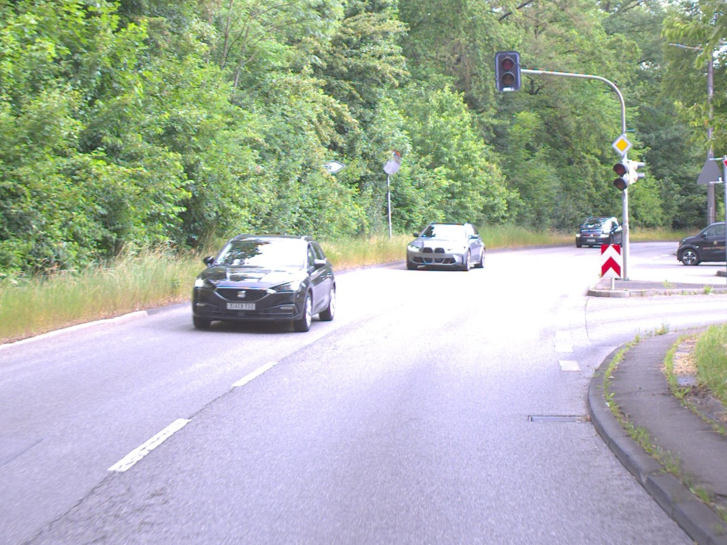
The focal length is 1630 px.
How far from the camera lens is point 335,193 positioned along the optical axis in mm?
45857

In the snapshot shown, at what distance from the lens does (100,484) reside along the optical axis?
10.1 m

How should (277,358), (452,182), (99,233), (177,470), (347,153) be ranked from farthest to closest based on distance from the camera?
(452,182), (347,153), (99,233), (277,358), (177,470)

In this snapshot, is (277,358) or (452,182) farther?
(452,182)

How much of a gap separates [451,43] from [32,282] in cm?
5600

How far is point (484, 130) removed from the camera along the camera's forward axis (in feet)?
217

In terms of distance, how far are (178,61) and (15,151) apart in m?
7.31

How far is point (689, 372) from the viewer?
1735cm

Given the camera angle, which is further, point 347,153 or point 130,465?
point 347,153

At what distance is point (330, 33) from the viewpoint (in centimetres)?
4337

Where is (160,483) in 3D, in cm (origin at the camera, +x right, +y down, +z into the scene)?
(-127, 132, 1023)

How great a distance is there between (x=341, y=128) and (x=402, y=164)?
737 cm

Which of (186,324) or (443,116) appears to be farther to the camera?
(443,116)

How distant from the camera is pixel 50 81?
25288 millimetres

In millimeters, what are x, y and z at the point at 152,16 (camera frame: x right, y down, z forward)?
(-4177, -5046, 32383)

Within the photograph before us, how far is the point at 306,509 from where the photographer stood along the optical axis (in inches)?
365

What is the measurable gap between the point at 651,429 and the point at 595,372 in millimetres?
6702

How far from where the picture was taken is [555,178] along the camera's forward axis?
261 feet

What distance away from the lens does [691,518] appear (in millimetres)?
8879

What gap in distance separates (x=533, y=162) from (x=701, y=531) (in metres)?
72.2

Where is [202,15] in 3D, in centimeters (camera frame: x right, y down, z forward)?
(-335, -528, 3380)

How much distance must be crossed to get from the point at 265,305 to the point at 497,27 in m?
51.2

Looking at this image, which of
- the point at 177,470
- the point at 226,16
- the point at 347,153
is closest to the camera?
the point at 177,470
